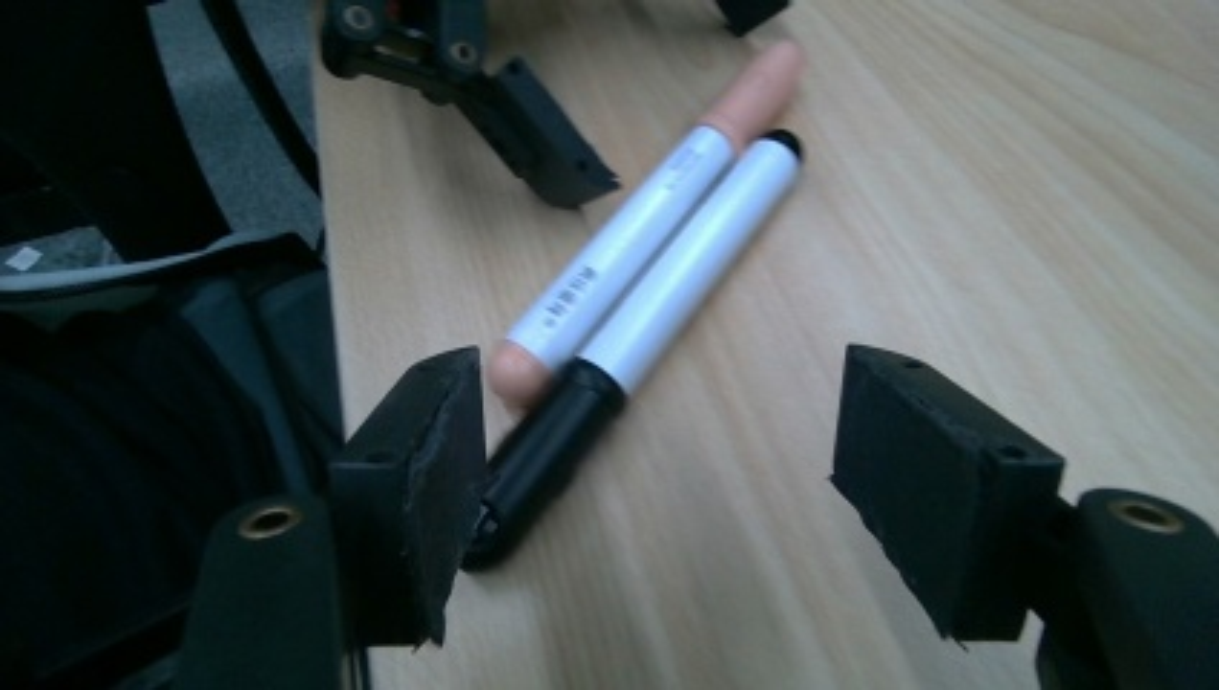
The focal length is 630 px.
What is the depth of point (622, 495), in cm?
13.4
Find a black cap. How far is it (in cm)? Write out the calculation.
Position in the image: (547, 444)
Edges: (501, 443), (560, 490)
Size in pixels = √((560 - 501)² + (490 - 443)²) = 75 px
Actual size ≈ 1.5 cm
Depth = focal length × actual size / size in pixels = 630 × 1.5 / 75 = 12.6 cm
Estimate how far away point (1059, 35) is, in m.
0.201
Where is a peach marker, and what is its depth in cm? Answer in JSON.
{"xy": [633, 245], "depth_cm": 14.9}
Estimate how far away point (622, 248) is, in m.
0.148
